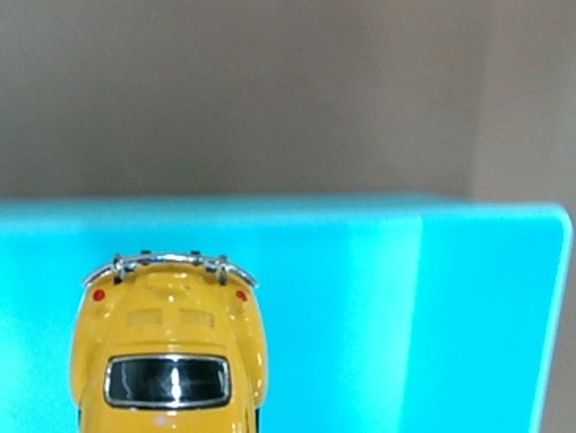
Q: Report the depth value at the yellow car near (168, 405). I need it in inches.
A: 5.0 in
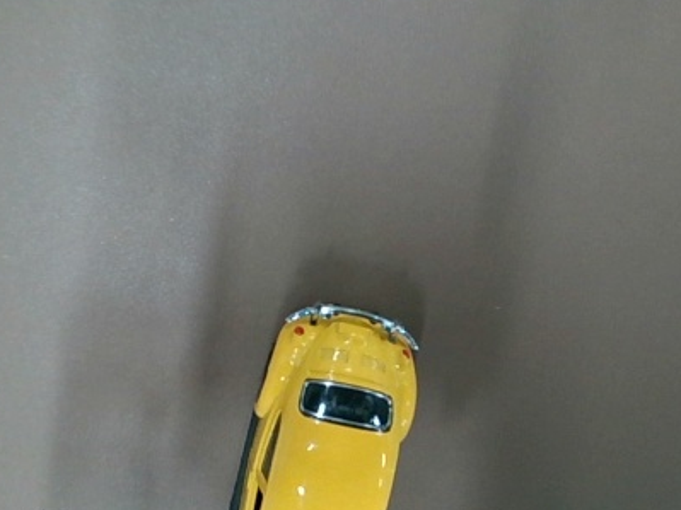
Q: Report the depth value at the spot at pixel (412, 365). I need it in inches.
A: 7.7 in
